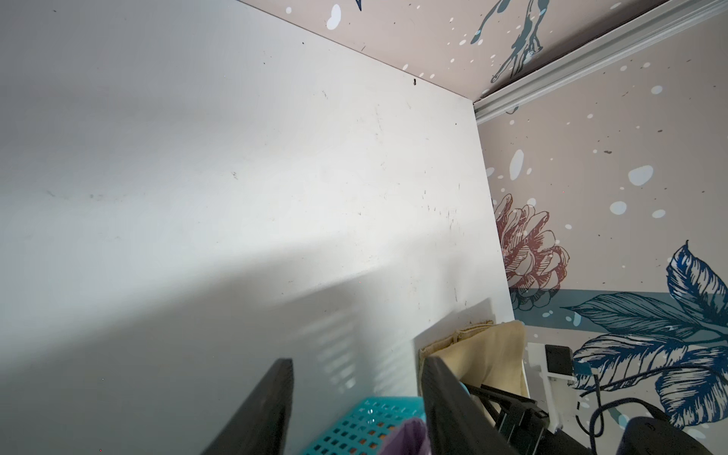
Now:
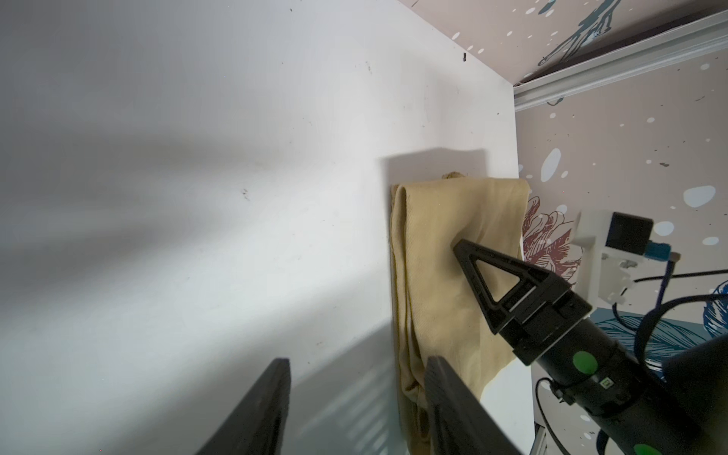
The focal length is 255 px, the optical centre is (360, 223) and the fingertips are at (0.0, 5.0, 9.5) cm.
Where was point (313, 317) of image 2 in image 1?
[285, 262]
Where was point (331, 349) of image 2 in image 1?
[300, 288]
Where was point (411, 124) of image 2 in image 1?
[365, 132]
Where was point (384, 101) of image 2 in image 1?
[339, 116]
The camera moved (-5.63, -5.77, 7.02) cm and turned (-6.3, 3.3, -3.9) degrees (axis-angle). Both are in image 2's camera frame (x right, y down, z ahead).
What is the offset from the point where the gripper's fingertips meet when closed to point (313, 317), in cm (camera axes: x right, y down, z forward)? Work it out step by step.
In image 1: (285, 262)
Lens distortion: small
Corrected for the turn = (285, 262) rotated by (6.3, -3.3, 3.9) degrees = (268, 228)
Parallax in y = 228 − 317 = -89 px
Pixels from centre = 228 − 223 = 5 px
Depth = (focal length × move down − pixels from centre × move ahead) ÷ parallax = (255 × (-5.77) − 5 × 7.02) ÷ (-89) = (-1471.35 − 35.1) ÷ (-89) = -1506.45 ÷ (-89) = 16.9 cm
Right of the camera ≈ -3.2 cm
Down from the camera ≈ 5.9 cm
From the fingertips = (right, down, depth) − fingertips = (-3.2, 5.9, 16.9) − (0.0, 5.0, 9.5) = (-3.2, 0.9, 7.4) cm
Between the fingers? no
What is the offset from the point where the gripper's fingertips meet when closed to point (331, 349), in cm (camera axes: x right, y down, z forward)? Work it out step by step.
In image 1: (300, 288)
Lens distortion: small
Corrected for the turn = (300, 288) rotated by (6.3, -3.3, 3.9) degrees = (282, 255)
Parallax in y = 255 − 349 = -94 px
Pixels from centre = 255 − 223 = 32 px
Depth = (focal length × move down − pixels from centre × move ahead) ÷ parallax = (255 × (-5.77) − 32 × 7.02) ÷ (-94) = (-1471.35 − 224.64) ÷ (-94) = -1695.99 ÷ (-94) = 18.0 cm
Right of the camera ≈ -2.1 cm
Down from the camera ≈ 8.4 cm
From the fingertips = (right, down, depth) − fingertips = (-2.1, 8.4, 18.0) − (0.0, 5.0, 9.5) = (-2.1, 3.4, 8.5) cm
Between the fingers? no
